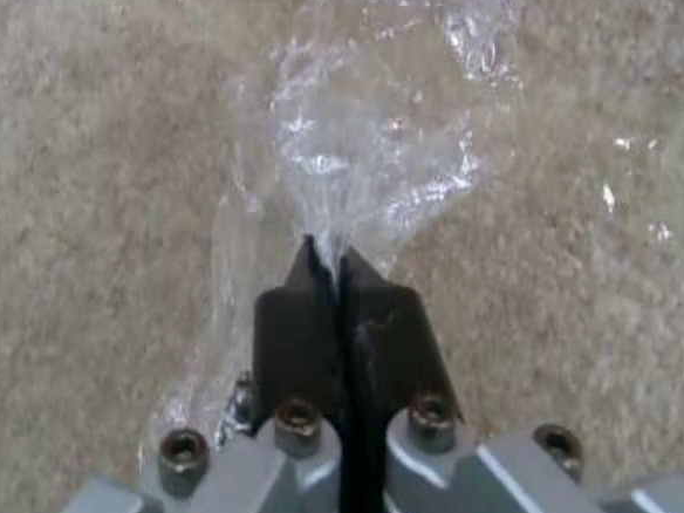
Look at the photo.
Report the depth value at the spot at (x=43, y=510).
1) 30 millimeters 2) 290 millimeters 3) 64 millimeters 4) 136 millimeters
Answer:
4)
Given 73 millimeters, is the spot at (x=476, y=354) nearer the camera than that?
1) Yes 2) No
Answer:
2)
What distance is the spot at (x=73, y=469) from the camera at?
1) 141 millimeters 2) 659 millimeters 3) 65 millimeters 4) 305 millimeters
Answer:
1)
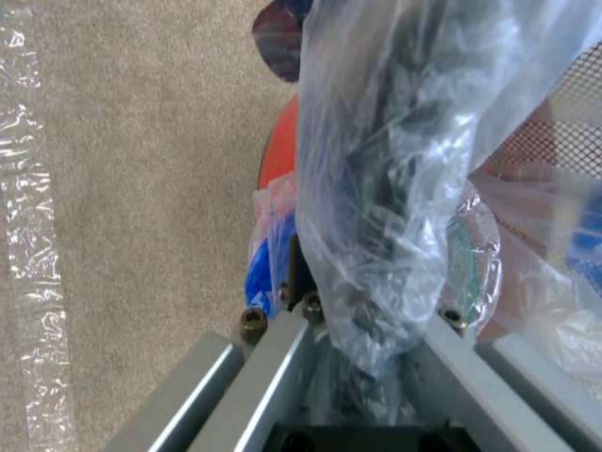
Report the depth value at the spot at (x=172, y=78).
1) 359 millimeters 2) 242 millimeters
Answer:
1)
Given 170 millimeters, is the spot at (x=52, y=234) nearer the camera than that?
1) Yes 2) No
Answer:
2)
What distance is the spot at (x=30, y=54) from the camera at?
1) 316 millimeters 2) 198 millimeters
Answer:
1)
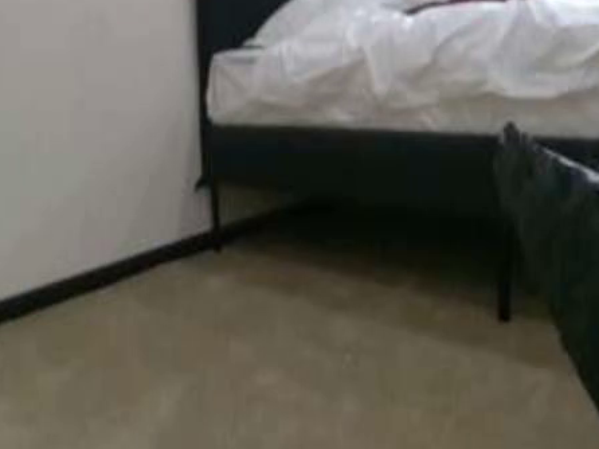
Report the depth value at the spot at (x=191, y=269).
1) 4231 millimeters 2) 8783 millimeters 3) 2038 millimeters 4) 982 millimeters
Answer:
3)
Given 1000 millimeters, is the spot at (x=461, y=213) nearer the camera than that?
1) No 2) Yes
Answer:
1)
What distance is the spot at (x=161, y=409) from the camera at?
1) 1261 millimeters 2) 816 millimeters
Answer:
1)
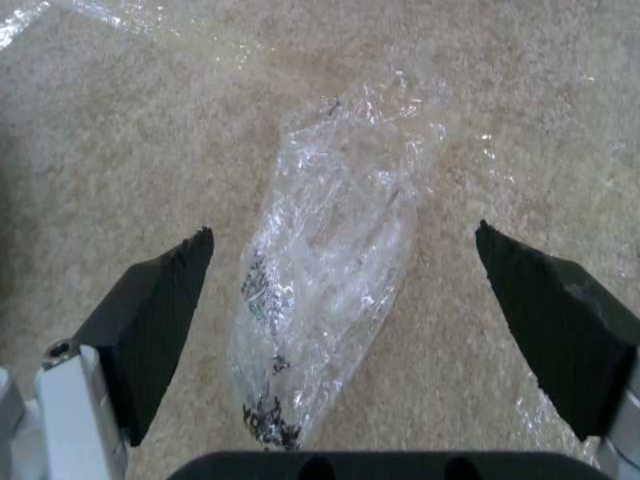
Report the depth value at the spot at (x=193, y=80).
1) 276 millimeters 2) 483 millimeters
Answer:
1)
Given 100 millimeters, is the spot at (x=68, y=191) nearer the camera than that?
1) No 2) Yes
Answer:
1)
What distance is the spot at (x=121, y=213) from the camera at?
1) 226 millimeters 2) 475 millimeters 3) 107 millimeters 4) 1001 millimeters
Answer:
1)
